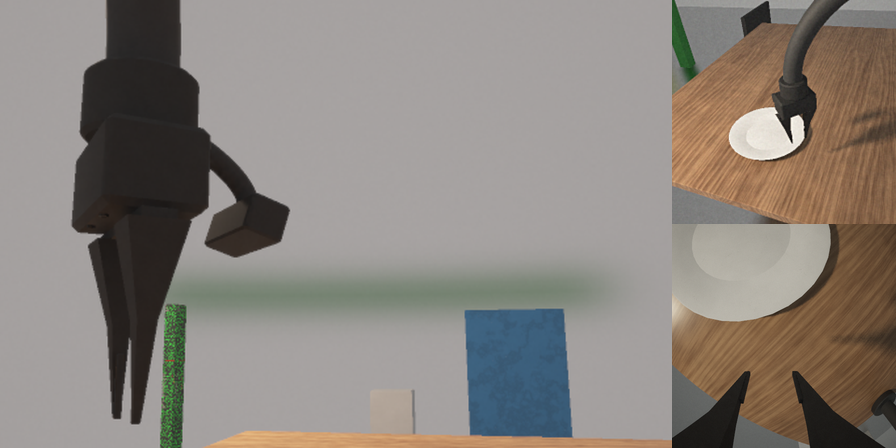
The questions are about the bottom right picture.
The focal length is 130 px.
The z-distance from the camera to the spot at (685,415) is 132.3 centimeters.
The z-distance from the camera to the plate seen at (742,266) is 16.0 centimeters.
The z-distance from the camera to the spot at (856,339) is 21.9 centimeters.
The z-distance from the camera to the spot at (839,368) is 23.2 centimeters.
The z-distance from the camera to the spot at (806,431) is 28.6 centimeters.
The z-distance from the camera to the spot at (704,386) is 21.4 centimeters.
